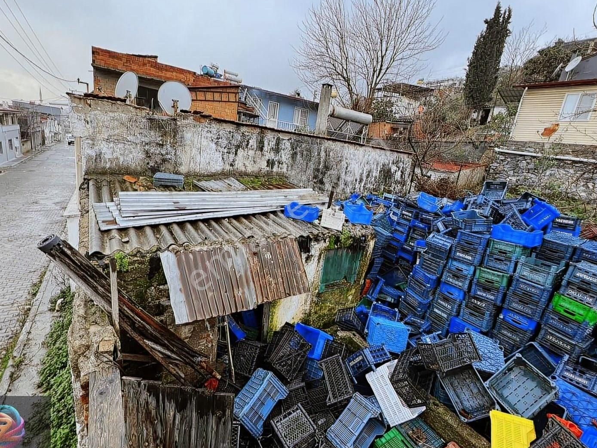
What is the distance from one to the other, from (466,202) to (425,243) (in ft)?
6.75

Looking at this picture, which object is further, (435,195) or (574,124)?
(574,124)

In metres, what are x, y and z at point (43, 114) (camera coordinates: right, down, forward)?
(-42.81, -18.47, 46.76)

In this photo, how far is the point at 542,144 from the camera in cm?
1463

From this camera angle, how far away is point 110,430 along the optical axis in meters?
2.26

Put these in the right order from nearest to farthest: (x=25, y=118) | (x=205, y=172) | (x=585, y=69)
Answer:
(x=205, y=172), (x=585, y=69), (x=25, y=118)

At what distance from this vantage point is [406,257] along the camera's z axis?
7.38 meters

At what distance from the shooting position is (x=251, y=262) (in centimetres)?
426

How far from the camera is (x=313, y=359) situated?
504 centimetres

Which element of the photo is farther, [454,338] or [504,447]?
[454,338]

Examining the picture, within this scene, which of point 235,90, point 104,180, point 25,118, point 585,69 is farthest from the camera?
point 25,118

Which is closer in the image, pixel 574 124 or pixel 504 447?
pixel 504 447

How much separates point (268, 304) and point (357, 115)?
10.2 metres

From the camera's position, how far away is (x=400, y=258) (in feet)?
24.9

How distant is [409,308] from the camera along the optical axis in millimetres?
6390

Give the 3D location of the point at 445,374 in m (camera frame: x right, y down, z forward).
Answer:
(2.21, 2.27, 4.28)

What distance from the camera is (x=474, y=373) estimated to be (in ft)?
14.0

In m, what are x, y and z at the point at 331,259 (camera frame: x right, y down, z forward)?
(0.66, 0.70, 5.61)

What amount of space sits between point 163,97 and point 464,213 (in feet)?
27.1

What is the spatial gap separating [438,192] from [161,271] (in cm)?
1079

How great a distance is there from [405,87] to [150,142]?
2303 cm

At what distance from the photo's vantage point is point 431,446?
384 centimetres

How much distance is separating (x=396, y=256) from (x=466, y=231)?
2302 mm
